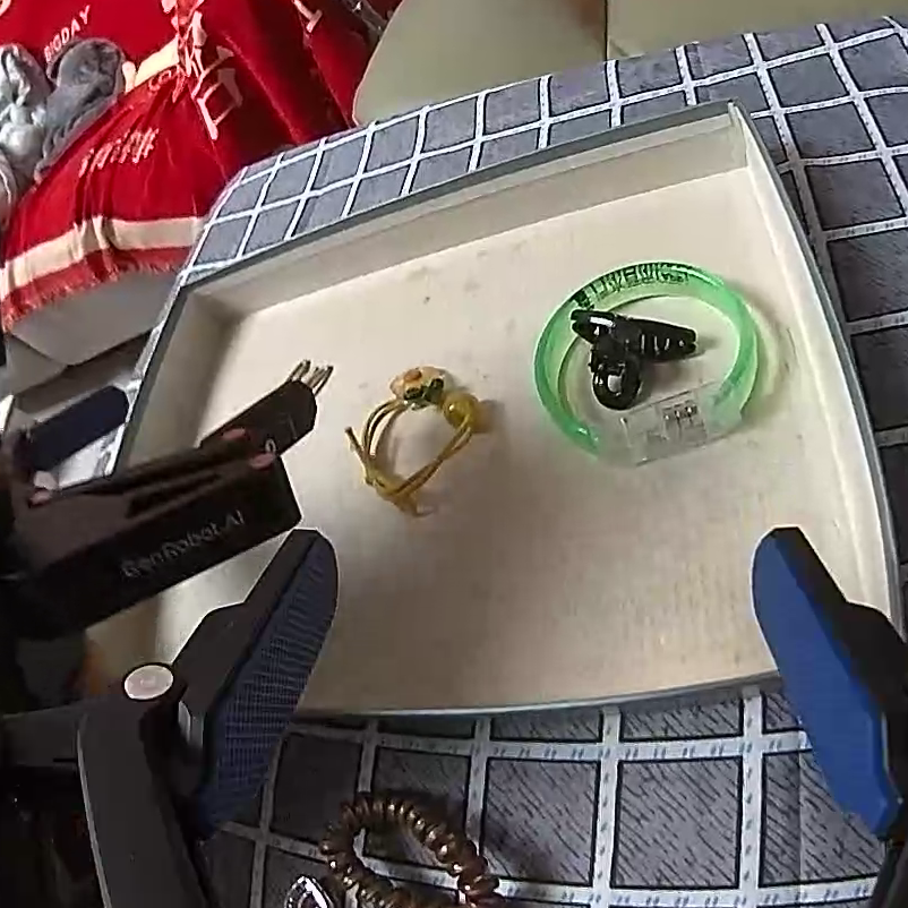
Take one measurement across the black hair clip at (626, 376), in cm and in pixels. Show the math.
Actual size ≈ 3.1 cm
Opposite edges: (620, 410), (637, 317)
Size in the image = √((637 - 620)² + (410 - 317)²) = 95 px
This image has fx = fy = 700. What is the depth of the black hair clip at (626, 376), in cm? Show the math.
Depth = focal length · actual size / size in the image = 700 · 3.1 / 95 = 22.8 cm
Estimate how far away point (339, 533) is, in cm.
24.3
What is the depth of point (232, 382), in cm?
31.9
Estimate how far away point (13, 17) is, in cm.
117.0
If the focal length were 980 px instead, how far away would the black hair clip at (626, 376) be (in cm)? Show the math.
Depth = focal length · actual size / size in the image = 980 · 3.1 / 95 = 32.0 cm
